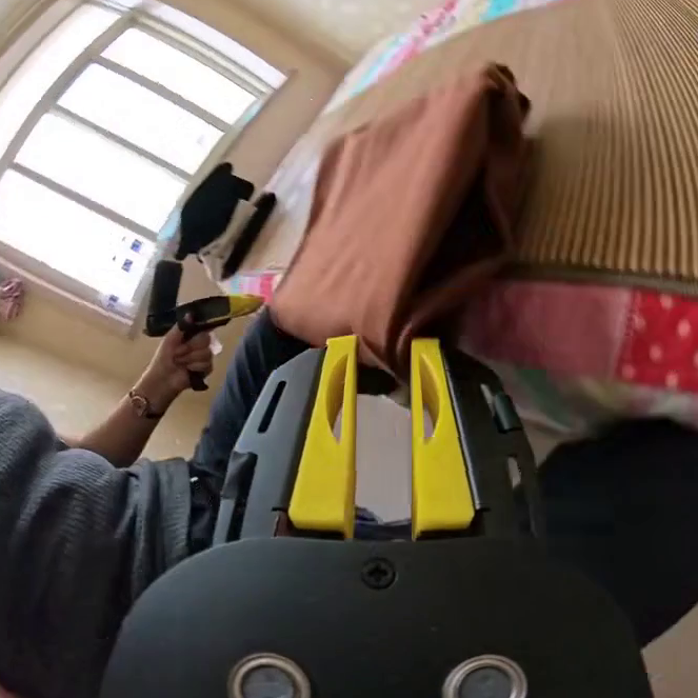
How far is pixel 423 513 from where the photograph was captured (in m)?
0.059

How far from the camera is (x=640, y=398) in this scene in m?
0.108

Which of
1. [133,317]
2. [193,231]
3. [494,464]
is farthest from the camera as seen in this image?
[133,317]

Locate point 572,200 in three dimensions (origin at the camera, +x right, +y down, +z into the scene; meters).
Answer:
(0.150, -0.103, 0.148)

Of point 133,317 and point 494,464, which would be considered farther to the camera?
point 133,317

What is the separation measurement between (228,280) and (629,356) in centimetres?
104.7

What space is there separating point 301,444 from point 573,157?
0.264 meters

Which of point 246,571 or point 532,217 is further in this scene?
point 532,217

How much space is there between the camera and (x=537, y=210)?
16.9cm

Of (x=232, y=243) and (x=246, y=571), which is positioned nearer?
(x=246, y=571)

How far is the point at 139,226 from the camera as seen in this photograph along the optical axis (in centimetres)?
134.6

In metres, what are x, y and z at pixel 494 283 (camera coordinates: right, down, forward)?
(0.096, -0.044, 0.178)

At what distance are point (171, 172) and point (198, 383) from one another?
1639 mm

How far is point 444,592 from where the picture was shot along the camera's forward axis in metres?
0.039

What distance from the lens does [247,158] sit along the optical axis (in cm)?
145.0

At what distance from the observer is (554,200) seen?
160 mm

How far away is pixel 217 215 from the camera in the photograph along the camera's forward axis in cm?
84.0

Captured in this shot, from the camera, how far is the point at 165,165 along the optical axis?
1.332m

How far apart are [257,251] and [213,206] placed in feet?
0.823

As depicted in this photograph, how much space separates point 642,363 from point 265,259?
27.73 inches

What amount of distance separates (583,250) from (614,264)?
0.023 m

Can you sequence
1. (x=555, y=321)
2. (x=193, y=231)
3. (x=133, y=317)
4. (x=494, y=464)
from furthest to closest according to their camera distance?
1. (x=133, y=317)
2. (x=193, y=231)
3. (x=555, y=321)
4. (x=494, y=464)

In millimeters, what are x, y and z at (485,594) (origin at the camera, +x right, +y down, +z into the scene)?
(23, 44, 38)
